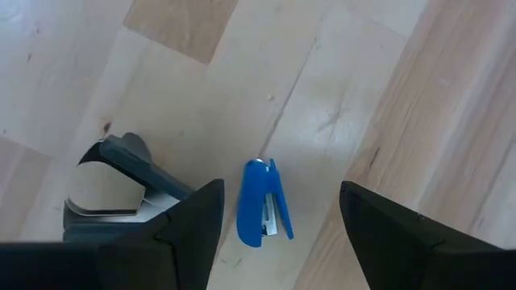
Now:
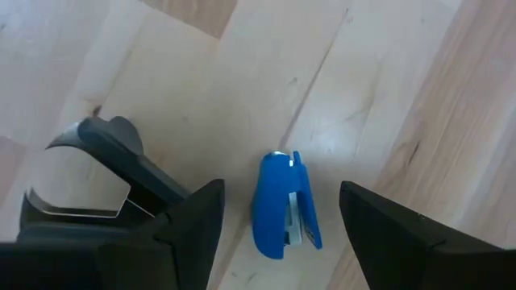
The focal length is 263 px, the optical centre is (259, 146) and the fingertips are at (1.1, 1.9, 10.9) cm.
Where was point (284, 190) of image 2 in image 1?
[261, 191]
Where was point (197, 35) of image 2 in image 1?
[189, 63]
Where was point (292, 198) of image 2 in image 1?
[268, 198]
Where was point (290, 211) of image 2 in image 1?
[267, 208]
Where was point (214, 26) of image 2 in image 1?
[203, 55]
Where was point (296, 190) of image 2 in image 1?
[271, 191]
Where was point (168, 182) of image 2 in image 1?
[175, 183]
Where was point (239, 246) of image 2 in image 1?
[227, 238]
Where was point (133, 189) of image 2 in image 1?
[147, 191]
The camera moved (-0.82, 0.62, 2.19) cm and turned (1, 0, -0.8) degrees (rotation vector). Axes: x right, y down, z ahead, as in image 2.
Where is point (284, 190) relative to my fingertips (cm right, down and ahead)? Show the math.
Match in image 1: (261, 191)
Lens distortion: small
Corrected for the turn = (261, 191) rotated by (-1, 0, 0.8) degrees = (260, 196)
Shift in x = 260 - 284 = -24 px
Pixels from centre = 260 - 259 = 1 px
Depth = (focal length * move right - pixels from centre * move ahead) / shift = (263 * (-0.82) - 1 * 2.19) / (-24) = (-215.66 - 2.19) / (-24) = -217.85 / (-24) = 9.1 cm
Right of the camera = (x - centre x) * depth / focal length = (284 - 259) * 9.1 / 263 = 0.9 cm
Down from the camera = (y - centre y) * depth / focal length = (190 - 146) * 9.1 / 263 = 1.5 cm
Offset = (right, down, depth) - fingertips = (0.9, 1.5, 9.1) - (1.1, 1.9, 10.9) = (-0.2, -0.4, -1.8) cm
If I closed now, would that point be between the fingertips? yes
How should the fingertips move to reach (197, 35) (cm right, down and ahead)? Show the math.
Match in image 1: (189, 63)
Lens distortion: small
Corrected for the turn = (189, 63) rotated by (-1, 0, 0.8) degrees = (191, 67)
Shift in y = 67 - 35 = 32 px
Pixels from centre = 67 - 146 = -79 px
Depth = (focal length * move down - pixels from centre * move ahead) / shift = (263 * 0.62 - (-79) * 2.19) / 32 = (163.06 - (-173.01)) / 32 = 336.07 / 32 = 10.5 cm
Right of the camera = (x - centre x) * depth / focal length = (197 - 259) * 10.5 / 263 = -2.5 cm
Down from the camera = (y - centre y) * depth / focal length = (35 - 146) * 10.5 / 263 = -4.4 cm
Offset = (right, down, depth) - fingertips = (-2.5, -4.4, 10.5) - (1.1, 1.9, 10.9) = (-3.6, -6.3, -0.4) cm
If I closed now, would that point be between the fingertips? no
